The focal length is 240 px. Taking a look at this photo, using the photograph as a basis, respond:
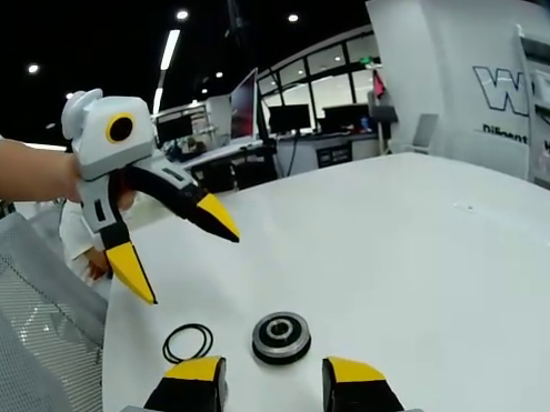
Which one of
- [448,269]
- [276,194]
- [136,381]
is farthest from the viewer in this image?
[276,194]

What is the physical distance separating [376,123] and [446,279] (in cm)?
255.2

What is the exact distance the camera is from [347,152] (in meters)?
2.19

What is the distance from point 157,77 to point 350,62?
3111mm

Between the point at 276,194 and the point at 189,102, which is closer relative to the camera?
the point at 276,194

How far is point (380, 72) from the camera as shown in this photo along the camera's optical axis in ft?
7.04

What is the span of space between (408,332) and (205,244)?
0.30m

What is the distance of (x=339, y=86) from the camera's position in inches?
135.06

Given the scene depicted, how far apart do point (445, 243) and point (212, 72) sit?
477.4 centimetres

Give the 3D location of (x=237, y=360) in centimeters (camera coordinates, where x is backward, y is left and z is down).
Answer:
(-14.7, 2.9, 11.4)

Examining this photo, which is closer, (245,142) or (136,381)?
(136,381)

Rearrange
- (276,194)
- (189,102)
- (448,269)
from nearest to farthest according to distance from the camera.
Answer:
(448,269) < (276,194) < (189,102)

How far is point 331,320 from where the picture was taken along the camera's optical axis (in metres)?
0.17

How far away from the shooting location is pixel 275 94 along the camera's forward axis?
14.635 feet

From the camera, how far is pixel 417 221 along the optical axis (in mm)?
316

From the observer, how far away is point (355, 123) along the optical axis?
2.58m

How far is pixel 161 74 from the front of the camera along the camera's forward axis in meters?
3.07

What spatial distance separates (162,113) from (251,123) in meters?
4.53

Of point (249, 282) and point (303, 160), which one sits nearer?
point (249, 282)

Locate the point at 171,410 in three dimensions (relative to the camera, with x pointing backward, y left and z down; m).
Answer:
(-0.054, 0.038, 0.070)

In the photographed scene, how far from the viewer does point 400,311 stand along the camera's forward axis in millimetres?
166

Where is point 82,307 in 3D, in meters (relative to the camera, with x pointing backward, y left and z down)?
(-0.201, 0.242, 0.114)

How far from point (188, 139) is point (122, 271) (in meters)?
3.56
